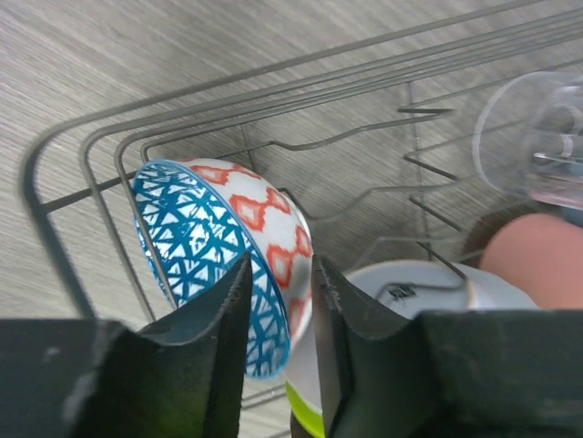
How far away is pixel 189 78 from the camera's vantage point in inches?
8.47

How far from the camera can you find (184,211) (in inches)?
8.05

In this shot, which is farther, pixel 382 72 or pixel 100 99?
pixel 382 72

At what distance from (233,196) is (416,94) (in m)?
0.174

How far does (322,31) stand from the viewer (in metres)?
0.222

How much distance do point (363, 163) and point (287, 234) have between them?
130mm

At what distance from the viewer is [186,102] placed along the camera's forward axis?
21.9cm

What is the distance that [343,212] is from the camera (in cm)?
26.0

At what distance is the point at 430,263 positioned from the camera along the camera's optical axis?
0.219 m

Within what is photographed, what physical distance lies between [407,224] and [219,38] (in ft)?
0.603

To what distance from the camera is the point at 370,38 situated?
228 mm

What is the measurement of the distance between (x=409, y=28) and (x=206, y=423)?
0.249 meters

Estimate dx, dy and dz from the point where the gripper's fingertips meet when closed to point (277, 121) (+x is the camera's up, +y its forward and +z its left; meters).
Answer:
(0.083, 0.084, 0.006)

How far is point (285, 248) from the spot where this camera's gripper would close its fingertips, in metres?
0.013

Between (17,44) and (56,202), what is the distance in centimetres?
8.9

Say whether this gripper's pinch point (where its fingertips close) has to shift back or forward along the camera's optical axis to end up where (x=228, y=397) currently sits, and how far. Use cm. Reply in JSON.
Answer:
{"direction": "back", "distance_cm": 7.0}

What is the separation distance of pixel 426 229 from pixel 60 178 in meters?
0.258

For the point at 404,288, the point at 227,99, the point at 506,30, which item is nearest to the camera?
the point at 404,288

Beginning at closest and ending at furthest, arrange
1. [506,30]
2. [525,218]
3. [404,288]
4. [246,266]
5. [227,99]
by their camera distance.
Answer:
[246,266]
[404,288]
[227,99]
[506,30]
[525,218]

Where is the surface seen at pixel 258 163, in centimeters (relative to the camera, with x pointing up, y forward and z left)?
(3.8, 23.9, 2.3)

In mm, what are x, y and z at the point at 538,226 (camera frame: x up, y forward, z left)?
(-4, 254, -177)

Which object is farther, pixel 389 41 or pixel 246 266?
pixel 389 41

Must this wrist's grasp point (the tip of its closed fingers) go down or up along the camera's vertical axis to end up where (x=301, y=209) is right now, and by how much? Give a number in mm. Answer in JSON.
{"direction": "up", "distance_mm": 26}

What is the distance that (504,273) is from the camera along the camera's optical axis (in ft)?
0.836

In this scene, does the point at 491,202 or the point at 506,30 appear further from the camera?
the point at 491,202

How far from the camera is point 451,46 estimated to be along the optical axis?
9.45 inches

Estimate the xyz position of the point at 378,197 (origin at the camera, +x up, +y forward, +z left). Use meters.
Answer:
(0.017, 0.264, -0.063)
